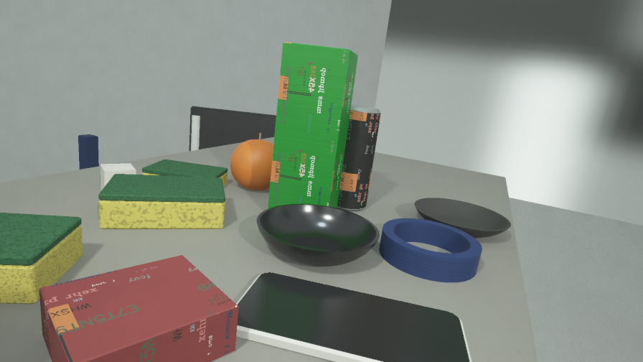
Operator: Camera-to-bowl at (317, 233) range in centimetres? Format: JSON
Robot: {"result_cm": 40.3}
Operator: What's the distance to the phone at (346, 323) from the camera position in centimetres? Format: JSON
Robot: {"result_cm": 25.5}
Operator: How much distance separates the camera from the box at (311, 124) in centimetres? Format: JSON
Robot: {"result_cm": 41.4}
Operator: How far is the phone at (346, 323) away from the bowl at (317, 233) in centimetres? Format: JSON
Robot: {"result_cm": 15.4}
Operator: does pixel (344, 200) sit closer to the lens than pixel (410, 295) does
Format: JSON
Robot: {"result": false}
